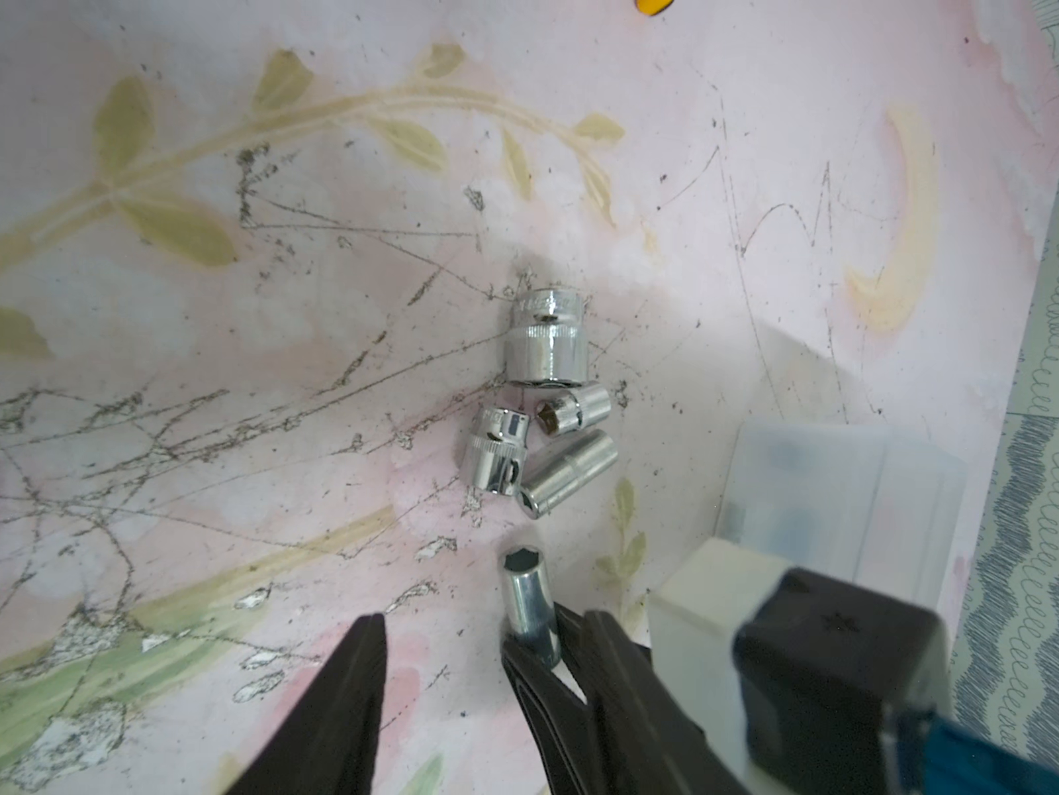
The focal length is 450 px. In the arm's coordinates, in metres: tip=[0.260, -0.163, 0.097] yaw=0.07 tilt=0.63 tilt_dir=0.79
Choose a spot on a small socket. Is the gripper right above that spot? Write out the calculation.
Small socket: at (578, 407)
Where the gripper would land: (378, 518)
Gap right in the picture ≈ 0.080 m
Gap up in the picture ≈ 0.037 m
Picture right, in the arm's axes = (cos(yaw), sin(yaw)) = (cos(0.07), sin(0.07)) = (0.998, 0.070)
Picture up, in the arm's axes = (-sin(yaw), cos(yaw)) = (-0.070, 0.998)
Move = gap right × picture right + gap up × picture up = 0.080 × (0.998, 0.070) + 0.037 × (-0.070, 0.998) = (0.077, 0.043) m
Target = tip + move = (0.260, -0.163) + (0.077, 0.043) = (0.337, -0.120) m
Distance to move = √(0.077² + 0.043²) = 0.088 m
Lined up (within 0.02 m)? 0.088 ≥ 0.02, so no
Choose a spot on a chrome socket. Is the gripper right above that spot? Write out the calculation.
Chrome socket: at (573, 462)
Where the gripper would land: (378, 518)
Gap right in the picture ≈ 0.081 m
Gap up in the picture ≈ 0.013 m
Picture right, in the arm's axes = (cos(yaw), sin(yaw)) = (cos(0.07), sin(0.07)) = (0.998, 0.070)
Picture up, in the arm's axes = (-sin(yaw), cos(yaw)) = (-0.070, 0.998)
Move = gap right × picture right + gap up × picture up = 0.081 × (0.998, 0.070) + 0.013 × (-0.070, 0.998) = (0.080, 0.019) m
Target = tip + move = (0.260, -0.163) + (0.080, 0.019) = (0.340, -0.144) m
Distance to move = √(0.080² + 0.019²) = 0.082 m
Lined up (within 0.02 m)? 0.082 ≥ 0.02, so no
